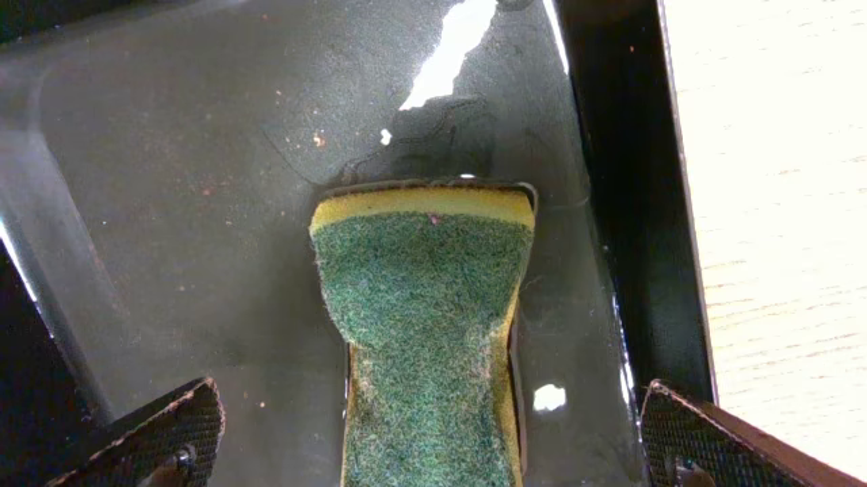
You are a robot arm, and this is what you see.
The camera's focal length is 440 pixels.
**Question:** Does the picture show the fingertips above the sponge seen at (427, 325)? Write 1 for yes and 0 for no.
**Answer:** 0

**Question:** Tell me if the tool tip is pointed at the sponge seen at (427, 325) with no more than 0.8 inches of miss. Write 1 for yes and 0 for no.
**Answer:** 1

